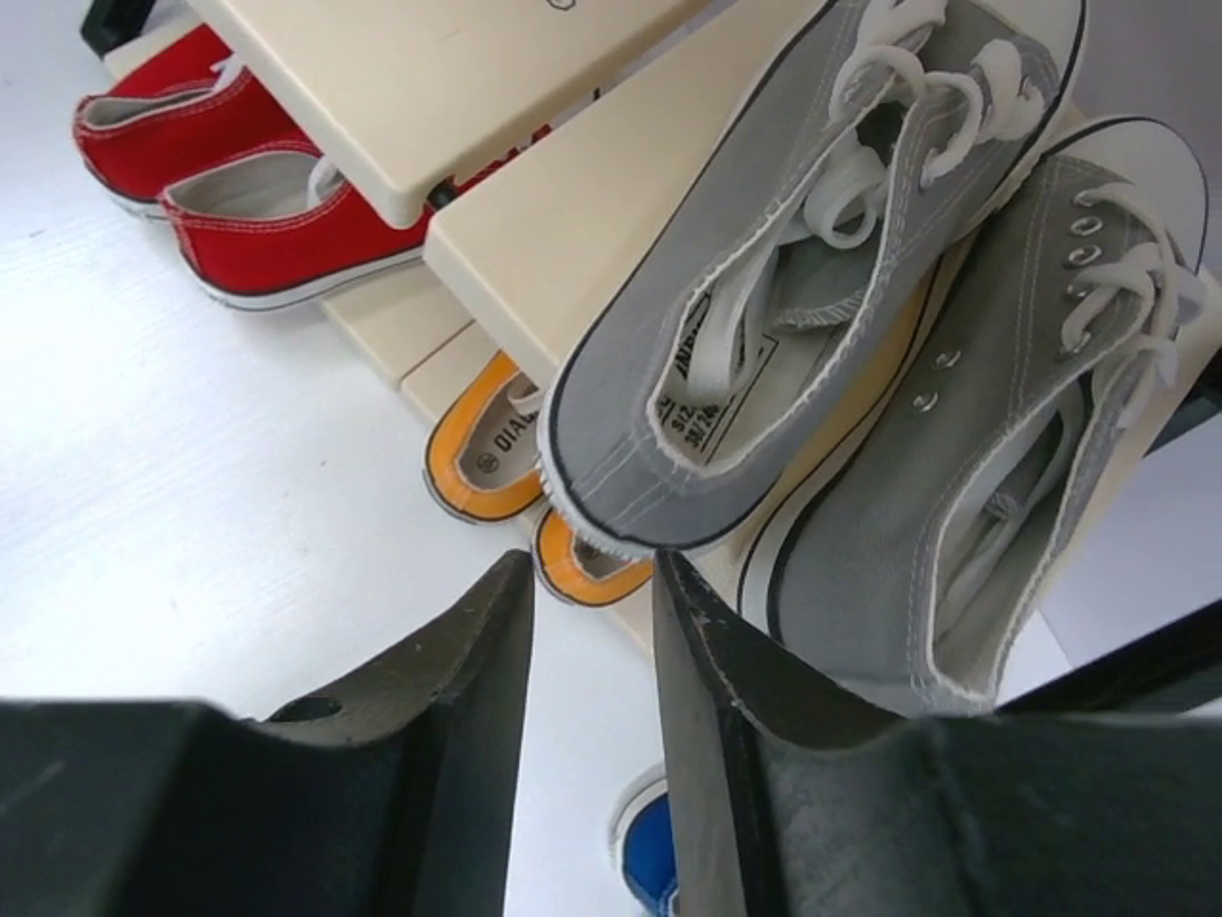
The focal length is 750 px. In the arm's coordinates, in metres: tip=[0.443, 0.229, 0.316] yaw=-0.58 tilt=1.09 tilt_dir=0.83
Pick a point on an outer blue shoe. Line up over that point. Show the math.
Outer blue shoe: at (642, 845)
Spot straight below the gripper: (441, 594)
Gap right in the picture ≈ 0.108 m
Gap up in the picture ≈ -0.132 m
Picture right, in the arm's axes = (cos(yaw), sin(yaw)) = (cos(-0.58), sin(-0.58)) = (0.836, -0.548)
Picture up, in the arm's axes = (-sin(yaw), cos(yaw)) = (0.548, 0.836)
Move = gap right · picture right + gap up · picture up = 0.108 · (0.836, -0.548) + (-0.132) · (0.548, 0.836) = (0.018, -0.170) m
Target = tip + move = (0.443, 0.229) + (0.018, -0.170) = (0.461, 0.059) m
Length of the move = √(0.018² + (-0.170)²) = 0.171 m
Lined up before the move (within 0.02 m)? 0.171 ≥ 0.02, so no
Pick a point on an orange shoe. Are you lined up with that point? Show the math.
Orange shoe: at (579, 574)
Spot straight below the gripper: (441, 594)
Gap right in the picture ≈ 0.053 m
Gap up in the picture ≈ 0.008 m
Picture right, in the arm's axes = (cos(yaw), sin(yaw)) = (cos(-0.58), sin(-0.58)) = (0.836, -0.548)
Picture up, in the arm's axes = (-sin(yaw), cos(yaw)) = (0.548, 0.836)
Move = gap right · picture right + gap up · picture up = 0.053 · (0.836, -0.548) + 0.008 · (0.548, 0.836) = (0.049, -0.022) m
Target = tip + move = (0.443, 0.229) + (0.049, -0.022) = (0.492, 0.207) m
Length of the move = √(0.049² + (-0.022)²) = 0.054 m
Lined up (within 0.02 m)? 0.054 ≥ 0.02, so no
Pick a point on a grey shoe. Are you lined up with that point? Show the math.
Grey shoe: at (770, 291)
Spot straight below the gripper: (441, 594)
Gap right in the picture ≈ 0.047 m
Gap up in the picture ≈ 0.068 m
Picture right, in the arm's axes = (cos(yaw), sin(yaw)) = (cos(-0.58), sin(-0.58)) = (0.836, -0.548)
Picture up, in the arm's axes = (-sin(yaw), cos(yaw)) = (0.548, 0.836)
Move = gap right · picture right + gap up · picture up = 0.047 · (0.836, -0.548) + 0.068 · (0.548, 0.836) = (0.077, 0.031) m
Target = tip + move = (0.443, 0.229) + (0.077, 0.031) = (0.520, 0.260) m
Length of the move = √(0.077² + 0.031²) = 0.083 m
Lined up (within 0.02 m)? 0.083 ≥ 0.02, so no
